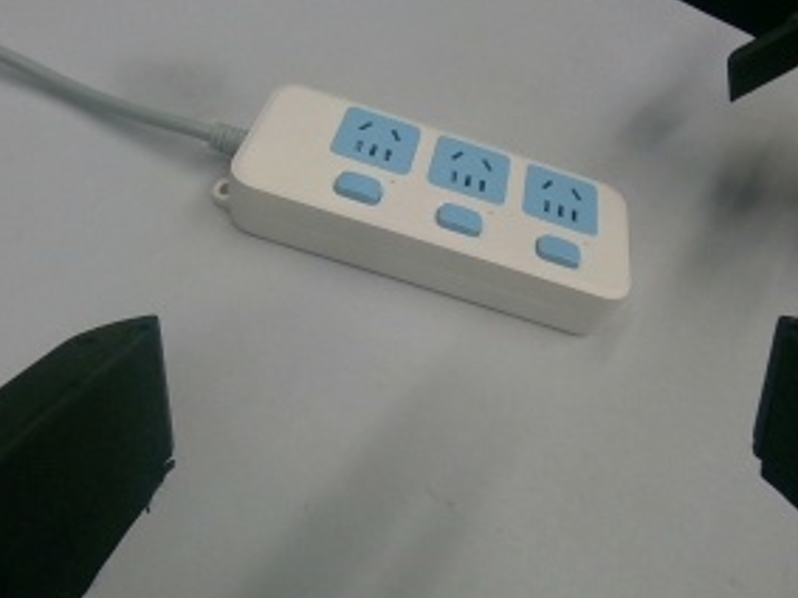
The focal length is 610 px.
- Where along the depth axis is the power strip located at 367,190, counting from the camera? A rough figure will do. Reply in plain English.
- The power strip located at 367,190 appears at a camera distance of 24 centimetres.
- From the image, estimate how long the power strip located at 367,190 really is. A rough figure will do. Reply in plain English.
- Measured end to end, the power strip located at 367,190 is approximately 16 centimetres.
